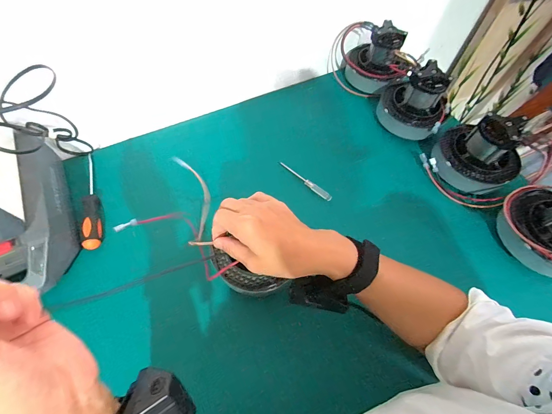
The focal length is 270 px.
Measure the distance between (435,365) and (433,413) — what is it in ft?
0.227

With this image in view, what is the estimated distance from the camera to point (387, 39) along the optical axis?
53.8 centimetres

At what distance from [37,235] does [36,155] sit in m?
0.121

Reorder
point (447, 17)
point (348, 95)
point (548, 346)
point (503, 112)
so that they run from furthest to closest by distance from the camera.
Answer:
point (503, 112)
point (447, 17)
point (348, 95)
point (548, 346)

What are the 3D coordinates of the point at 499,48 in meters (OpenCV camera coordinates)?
(0.663, -0.470, 0.796)

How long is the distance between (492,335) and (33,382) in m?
0.349

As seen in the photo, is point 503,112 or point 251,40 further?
point 503,112

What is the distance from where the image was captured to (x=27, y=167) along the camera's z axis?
14.49 inches

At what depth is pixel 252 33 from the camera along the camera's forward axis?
921 mm

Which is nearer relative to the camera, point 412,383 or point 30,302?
point 30,302

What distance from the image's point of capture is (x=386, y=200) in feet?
1.774

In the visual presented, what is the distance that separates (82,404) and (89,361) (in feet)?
0.084

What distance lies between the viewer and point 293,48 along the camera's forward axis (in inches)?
36.63

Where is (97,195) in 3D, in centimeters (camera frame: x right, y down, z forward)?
(-29.7, -2.0, 44.9)

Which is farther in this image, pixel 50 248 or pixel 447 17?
pixel 447 17

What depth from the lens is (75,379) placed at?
17.3 centimetres

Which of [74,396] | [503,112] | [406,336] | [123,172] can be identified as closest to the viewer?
[74,396]

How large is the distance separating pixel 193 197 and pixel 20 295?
11.38 inches

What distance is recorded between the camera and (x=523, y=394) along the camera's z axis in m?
0.212

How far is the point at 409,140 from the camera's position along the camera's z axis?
51.6 cm

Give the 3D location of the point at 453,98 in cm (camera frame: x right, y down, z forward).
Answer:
(60.4, -37.1, 91.8)

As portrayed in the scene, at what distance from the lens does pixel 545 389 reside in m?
0.201

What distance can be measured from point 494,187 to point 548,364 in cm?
30.9
